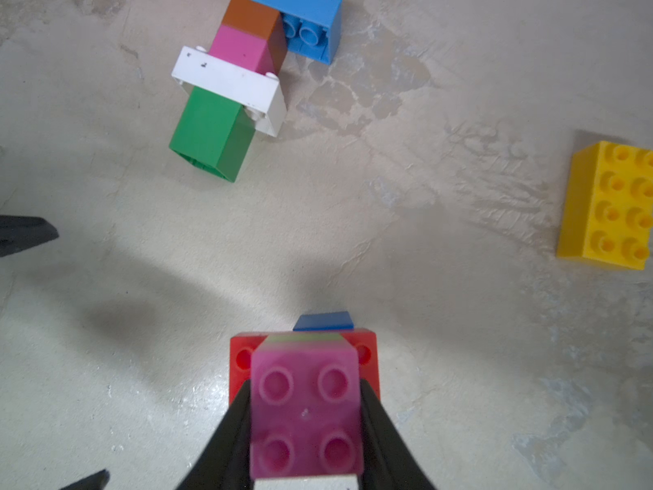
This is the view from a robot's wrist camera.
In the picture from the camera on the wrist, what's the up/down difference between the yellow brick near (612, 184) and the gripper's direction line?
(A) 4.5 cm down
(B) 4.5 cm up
B
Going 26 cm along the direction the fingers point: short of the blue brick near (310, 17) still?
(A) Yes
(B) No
B
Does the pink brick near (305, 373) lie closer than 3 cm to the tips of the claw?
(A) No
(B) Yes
B
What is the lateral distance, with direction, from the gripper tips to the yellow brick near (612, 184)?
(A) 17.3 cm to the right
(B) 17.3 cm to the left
A
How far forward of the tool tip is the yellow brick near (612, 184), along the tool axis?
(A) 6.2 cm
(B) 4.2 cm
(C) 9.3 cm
C
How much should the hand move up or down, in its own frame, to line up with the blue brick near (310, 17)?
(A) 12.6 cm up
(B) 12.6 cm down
A
